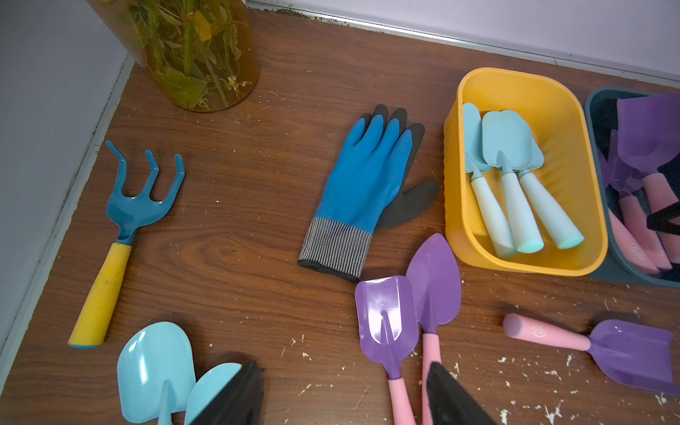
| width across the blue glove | 8.4 cm |
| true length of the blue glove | 23.6 cm |
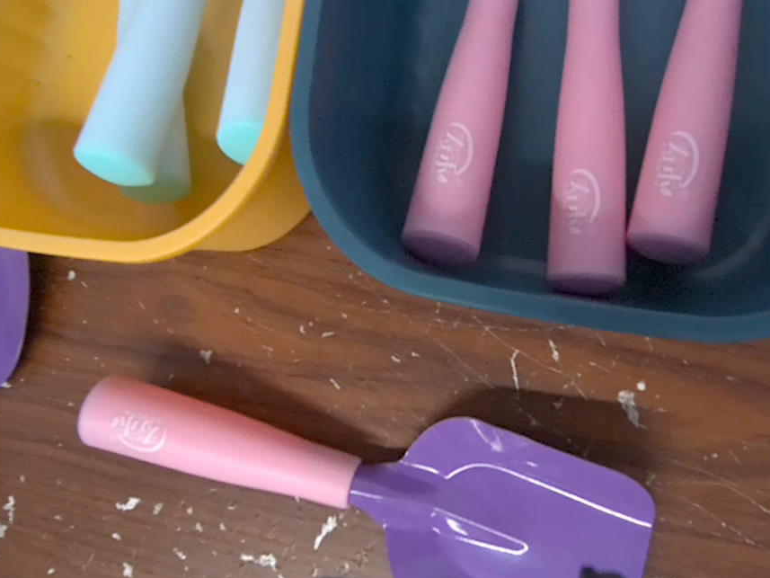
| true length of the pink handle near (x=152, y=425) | 10.2 cm |
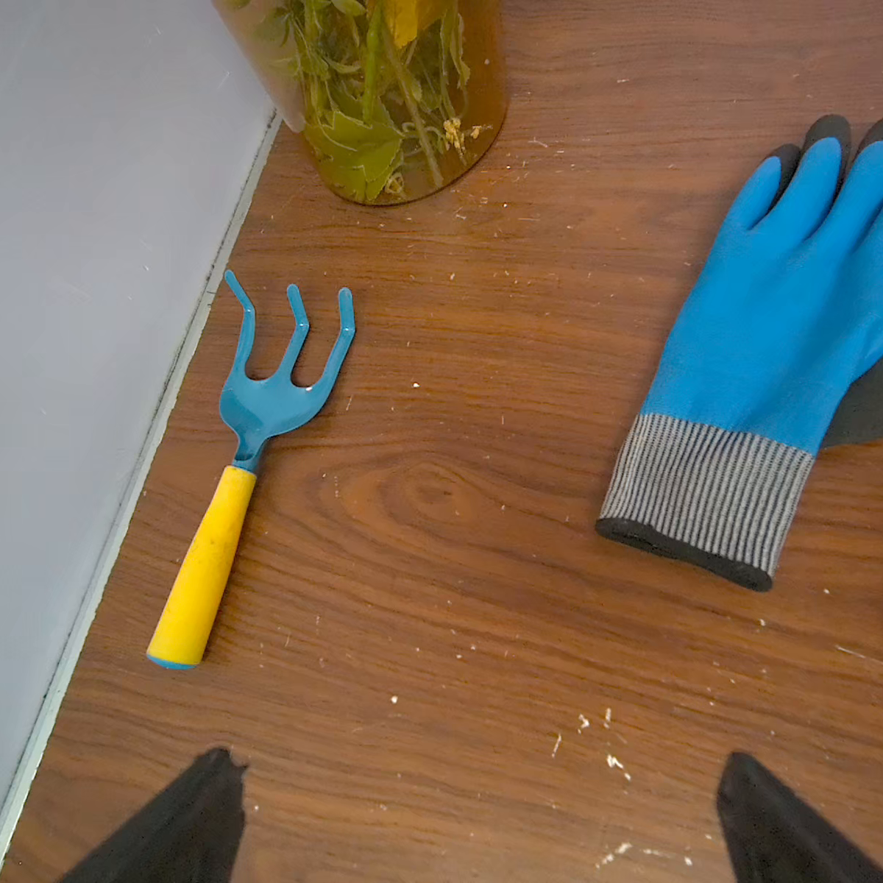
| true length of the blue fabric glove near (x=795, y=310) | 23.2 cm |
